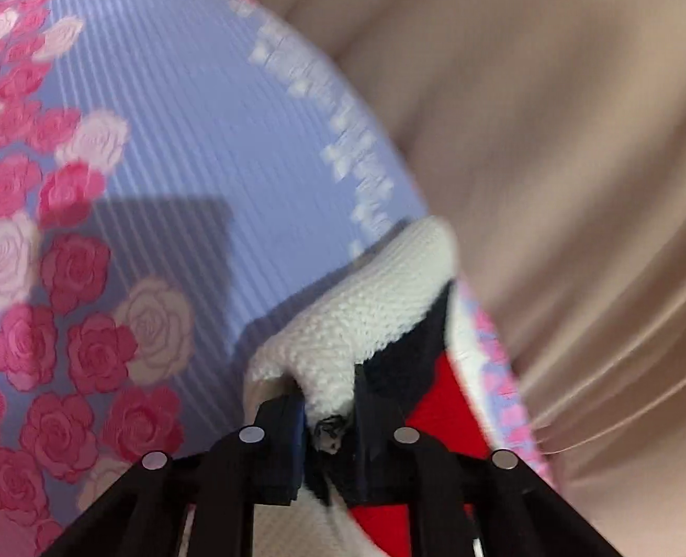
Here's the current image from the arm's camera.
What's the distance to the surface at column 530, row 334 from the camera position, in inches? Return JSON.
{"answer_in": 10.5}
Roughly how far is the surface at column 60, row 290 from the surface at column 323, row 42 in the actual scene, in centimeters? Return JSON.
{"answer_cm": 23.5}
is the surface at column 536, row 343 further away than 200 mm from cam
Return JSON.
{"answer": true}
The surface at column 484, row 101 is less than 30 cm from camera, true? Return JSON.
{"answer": true}
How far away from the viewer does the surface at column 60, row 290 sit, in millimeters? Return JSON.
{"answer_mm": 87}
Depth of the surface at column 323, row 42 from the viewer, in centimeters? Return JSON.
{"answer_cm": 19.8}
